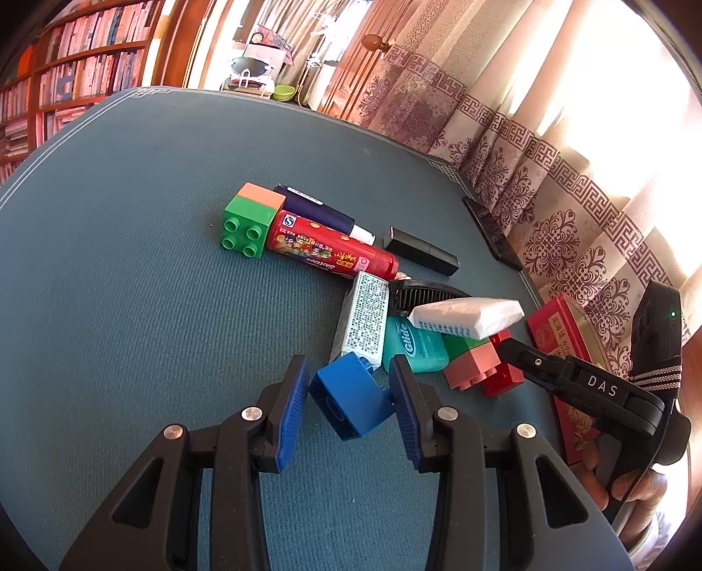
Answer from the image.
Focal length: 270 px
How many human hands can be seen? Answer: One human hand can be seen.
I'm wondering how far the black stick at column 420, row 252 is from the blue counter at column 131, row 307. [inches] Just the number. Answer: 9.2
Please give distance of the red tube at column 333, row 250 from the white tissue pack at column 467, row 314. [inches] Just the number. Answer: 3.6
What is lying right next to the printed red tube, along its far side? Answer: A dark blue tube with a white cap is lying next to it.
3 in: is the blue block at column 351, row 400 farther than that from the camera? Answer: Yes.
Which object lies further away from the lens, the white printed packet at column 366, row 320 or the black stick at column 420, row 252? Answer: black stick
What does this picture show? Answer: A gripper reaches toward toy blocks and small household items on a blue-grey table, with patterned curtains and bookshelves in the background.
